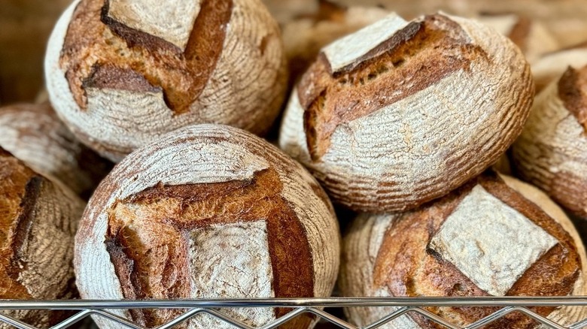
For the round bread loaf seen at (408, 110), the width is two hundred twenty-five millimetres.
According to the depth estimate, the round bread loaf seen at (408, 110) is six hundred twenty-five millimetres from the camera.
